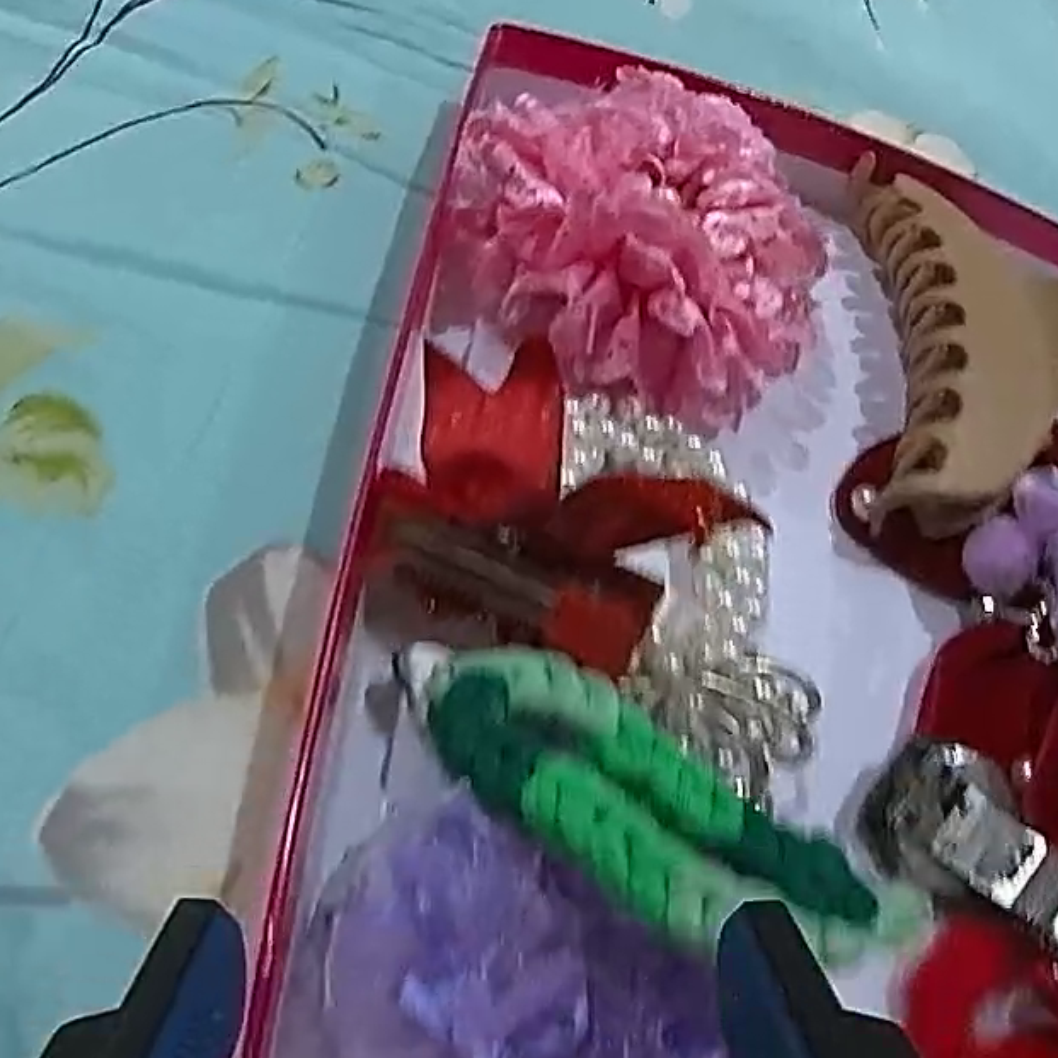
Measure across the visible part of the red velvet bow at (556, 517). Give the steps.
Real size ≈ 5.1 cm
Edges: (425, 411), (658, 599)
Size in the image = √((658 − 425)² + (599 − 411)²) = 299 px
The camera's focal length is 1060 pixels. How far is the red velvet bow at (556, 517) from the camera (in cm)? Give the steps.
Distance = focal length × real size / size in the image = 1060 × 5.1 / 299 = 18.1 cm
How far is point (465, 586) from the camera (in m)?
0.173
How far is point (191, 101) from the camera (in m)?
0.237
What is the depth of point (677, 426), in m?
0.212
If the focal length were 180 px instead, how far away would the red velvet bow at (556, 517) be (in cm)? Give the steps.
Distance = focal length × real size / size in the image = 180 × 5.1 / 299 = 3.1 cm
